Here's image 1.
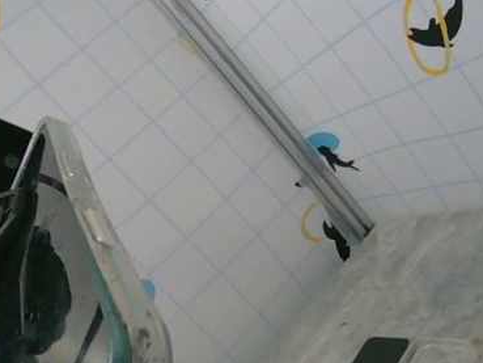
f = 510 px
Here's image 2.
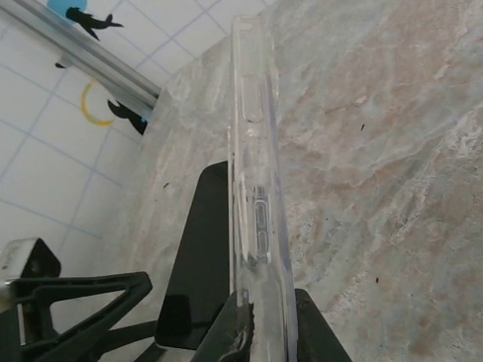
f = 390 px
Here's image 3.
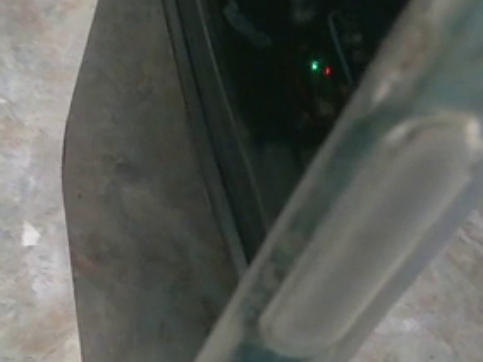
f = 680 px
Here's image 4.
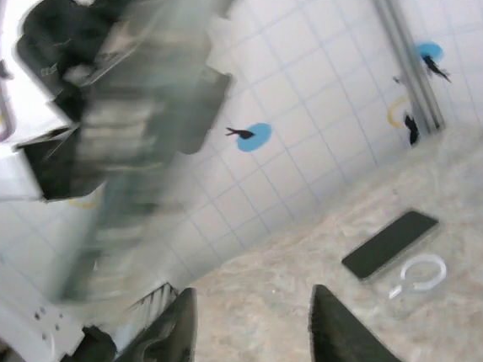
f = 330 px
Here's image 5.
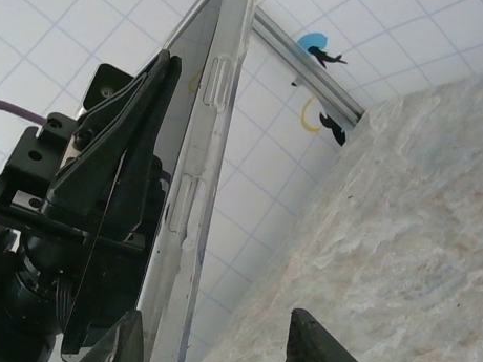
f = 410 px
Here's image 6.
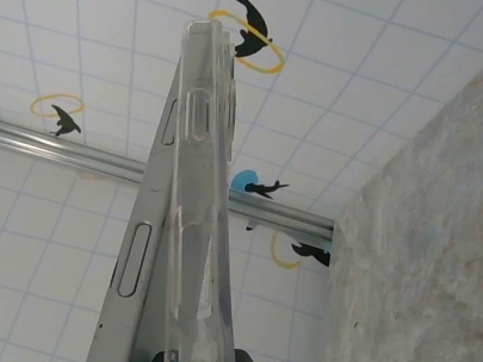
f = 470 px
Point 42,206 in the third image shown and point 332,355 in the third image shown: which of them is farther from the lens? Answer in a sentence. The more distant is point 42,206 in the third image shown.
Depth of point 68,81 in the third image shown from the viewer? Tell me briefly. 35.0 cm from the camera.
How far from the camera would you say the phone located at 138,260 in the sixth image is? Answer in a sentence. It's about 10.6 cm away.
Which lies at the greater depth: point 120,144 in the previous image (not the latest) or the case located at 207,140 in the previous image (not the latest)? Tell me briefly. Point 120,144 in the previous image (not the latest), I'd say.
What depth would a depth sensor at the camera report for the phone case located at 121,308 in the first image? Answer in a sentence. That's 11.6 cm.
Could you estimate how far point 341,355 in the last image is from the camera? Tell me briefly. Approximately 60.2 cm.
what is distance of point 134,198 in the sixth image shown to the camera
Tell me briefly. 80.1 cm, roughly.
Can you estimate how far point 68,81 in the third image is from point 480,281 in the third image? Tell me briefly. 24.0 cm
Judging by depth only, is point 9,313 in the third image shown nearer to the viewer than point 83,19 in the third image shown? Yes.
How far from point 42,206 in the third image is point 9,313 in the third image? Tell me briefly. ~5.5 cm
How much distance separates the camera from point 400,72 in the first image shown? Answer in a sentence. I'd estimate 65.4 cm.
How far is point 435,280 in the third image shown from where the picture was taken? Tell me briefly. 36.1 cm from the camera.
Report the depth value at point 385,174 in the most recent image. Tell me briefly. 65.7 cm.
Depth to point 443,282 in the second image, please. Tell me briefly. Close to 16.6 cm.
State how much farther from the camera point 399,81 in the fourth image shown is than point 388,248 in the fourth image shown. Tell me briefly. Around 25.6 cm, I think.
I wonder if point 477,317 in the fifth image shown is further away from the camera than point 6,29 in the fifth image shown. No.
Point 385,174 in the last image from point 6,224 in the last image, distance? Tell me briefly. Roughly 58.3 cm.
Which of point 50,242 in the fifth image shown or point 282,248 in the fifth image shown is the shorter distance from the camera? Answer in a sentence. Point 50,242 in the fifth image shown is nearer the lens.
